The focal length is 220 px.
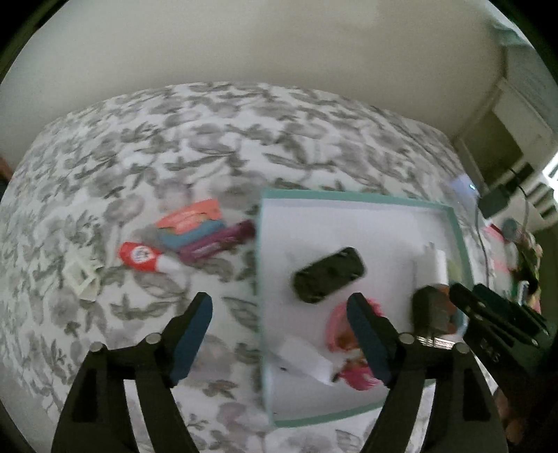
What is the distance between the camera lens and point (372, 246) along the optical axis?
0.242 metres

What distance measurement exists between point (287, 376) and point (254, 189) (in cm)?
21.4

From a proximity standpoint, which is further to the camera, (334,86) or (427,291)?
(334,86)

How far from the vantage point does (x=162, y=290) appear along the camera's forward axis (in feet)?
0.654

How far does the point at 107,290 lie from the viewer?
18.8 cm

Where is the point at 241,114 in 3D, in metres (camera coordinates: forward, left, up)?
(0.313, 0.061, 0.210)

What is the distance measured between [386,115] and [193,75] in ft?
1.479

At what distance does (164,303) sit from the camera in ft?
0.639

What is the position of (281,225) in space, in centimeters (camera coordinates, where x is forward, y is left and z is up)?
(23.9, -0.4, 1.6)

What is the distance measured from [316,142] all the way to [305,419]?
13.60 inches

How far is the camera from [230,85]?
0.352 meters

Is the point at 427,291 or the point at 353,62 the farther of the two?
the point at 353,62

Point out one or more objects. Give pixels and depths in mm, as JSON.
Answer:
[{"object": "purple tube", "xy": [216, 242], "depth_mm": 213}, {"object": "small red-capped bottle", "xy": [143, 258], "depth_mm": 190}, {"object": "orange-and-blue packet", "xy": [192, 223], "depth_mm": 210}, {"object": "grey floral bedspread", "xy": [209, 139], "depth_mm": 270}]

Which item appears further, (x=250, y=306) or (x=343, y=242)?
(x=343, y=242)

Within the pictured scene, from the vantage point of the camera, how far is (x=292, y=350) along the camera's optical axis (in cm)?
15.7

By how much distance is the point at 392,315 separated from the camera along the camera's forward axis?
0.693 feet

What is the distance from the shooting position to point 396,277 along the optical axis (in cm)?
23.0

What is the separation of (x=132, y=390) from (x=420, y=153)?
0.589 meters
